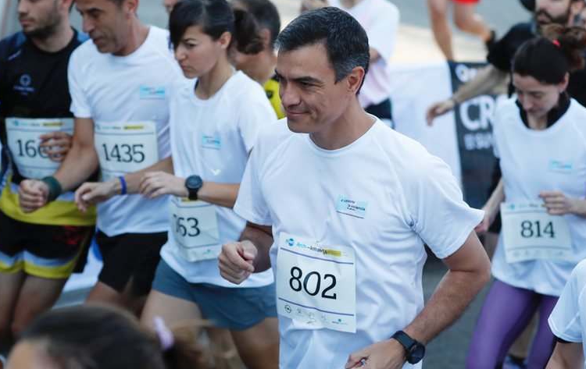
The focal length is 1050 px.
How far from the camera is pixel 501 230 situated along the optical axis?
501 cm

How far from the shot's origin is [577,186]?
15.5 feet

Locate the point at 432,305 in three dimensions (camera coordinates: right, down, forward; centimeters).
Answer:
(45, 39, 338)

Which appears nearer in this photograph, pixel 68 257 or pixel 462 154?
pixel 68 257

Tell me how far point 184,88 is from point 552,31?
1827mm

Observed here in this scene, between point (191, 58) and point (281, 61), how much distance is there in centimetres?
121

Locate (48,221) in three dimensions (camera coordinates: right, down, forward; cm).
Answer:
(-119, 18, 514)

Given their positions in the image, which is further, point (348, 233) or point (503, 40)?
point (503, 40)

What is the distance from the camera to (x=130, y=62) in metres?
4.97

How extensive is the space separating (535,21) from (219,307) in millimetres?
2793

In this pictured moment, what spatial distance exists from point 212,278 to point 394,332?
52.1 inches

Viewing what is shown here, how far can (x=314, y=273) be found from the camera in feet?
11.0

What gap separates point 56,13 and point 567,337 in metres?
2.98

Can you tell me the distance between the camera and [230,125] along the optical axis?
4.37 metres

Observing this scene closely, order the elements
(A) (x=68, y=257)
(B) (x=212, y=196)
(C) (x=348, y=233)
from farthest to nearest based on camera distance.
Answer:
(A) (x=68, y=257) → (B) (x=212, y=196) → (C) (x=348, y=233)

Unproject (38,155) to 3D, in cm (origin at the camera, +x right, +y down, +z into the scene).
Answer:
(-122, -14, 510)

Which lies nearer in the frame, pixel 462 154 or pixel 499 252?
pixel 499 252

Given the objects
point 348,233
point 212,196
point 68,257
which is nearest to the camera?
point 348,233

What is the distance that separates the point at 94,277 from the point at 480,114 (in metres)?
3.24

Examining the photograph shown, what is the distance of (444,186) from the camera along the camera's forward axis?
3.27 m

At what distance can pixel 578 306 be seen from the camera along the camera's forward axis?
3.31 m

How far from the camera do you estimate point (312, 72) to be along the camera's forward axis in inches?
126

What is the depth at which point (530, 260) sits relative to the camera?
4.76 meters
